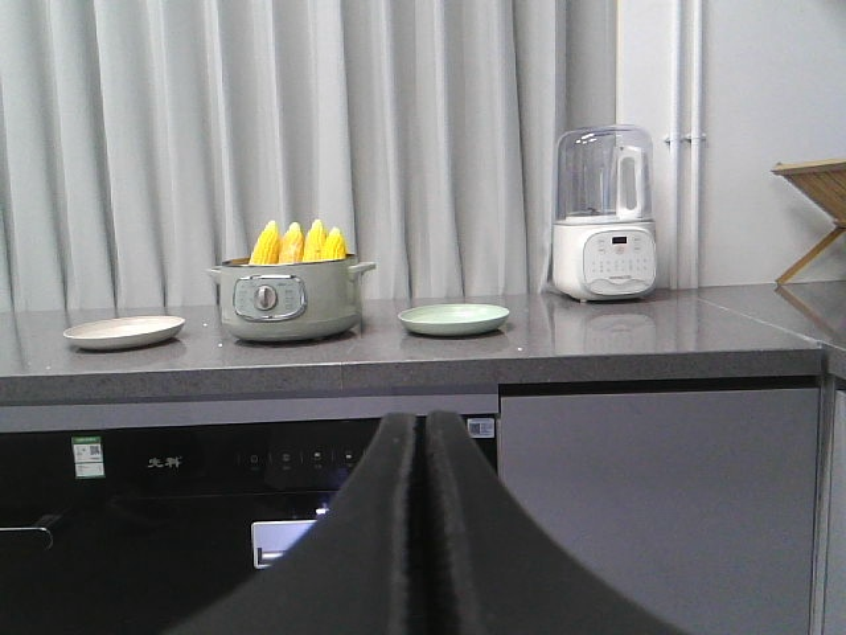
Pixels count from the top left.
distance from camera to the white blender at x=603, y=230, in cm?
133.8 centimeters

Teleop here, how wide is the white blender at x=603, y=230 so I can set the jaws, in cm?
21.4 centimeters

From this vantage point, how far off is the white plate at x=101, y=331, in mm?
1205 millimeters

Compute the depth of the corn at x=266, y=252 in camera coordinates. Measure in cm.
120.0 centimeters

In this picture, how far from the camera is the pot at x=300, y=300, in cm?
105.2 centimeters

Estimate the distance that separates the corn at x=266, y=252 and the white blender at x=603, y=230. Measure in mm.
666 millimeters

